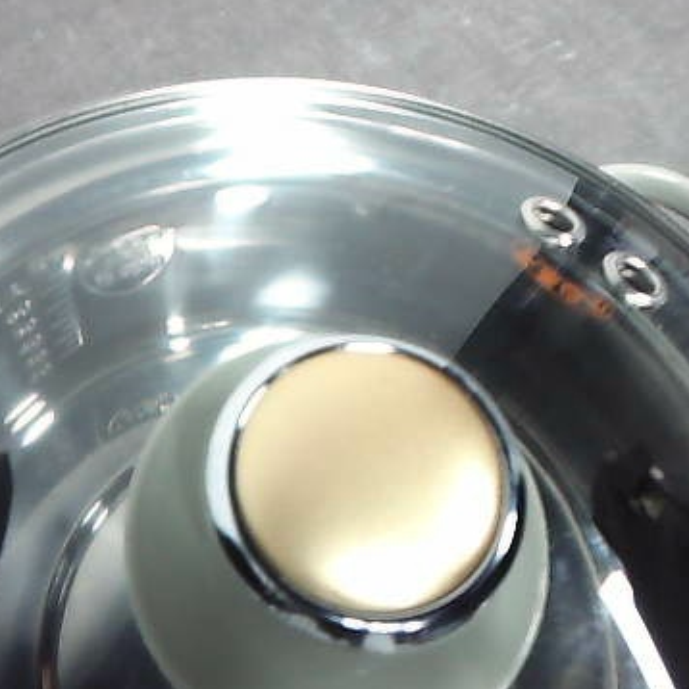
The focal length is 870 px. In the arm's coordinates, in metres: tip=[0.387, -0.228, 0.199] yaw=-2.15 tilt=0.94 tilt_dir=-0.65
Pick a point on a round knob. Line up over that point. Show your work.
Round knob: pixel (345, 559)
Going straight down, the gripper lands at: (308, 477)
Gap right in the image ≈ 0.005 m
Gap up in the image ≈ -0.013 m
Image right, in the arm's axes = (cos(yaw), sin(yaw)) = (cos(-2.15), sin(-2.15)) = (-0.547, -0.837)
Image up, in the arm's axes = (-sin(yaw), cos(yaw)) = (0.837, -0.547)
Move = gap right * image right + gap up * image up = 0.005 * (-0.547, -0.837) + (-0.013) * (0.837, -0.547) = (-0.014, 0.003) m
Target = tip + move = (0.387, -0.228) + (-0.014, 0.003) = (0.373, -0.225) m
Length of the move = sqrt((-0.014)^2 + 0.003^2) = 0.014 m
Lined up before moving (within 0.02 m)? 0.014 < 0.02, so yes
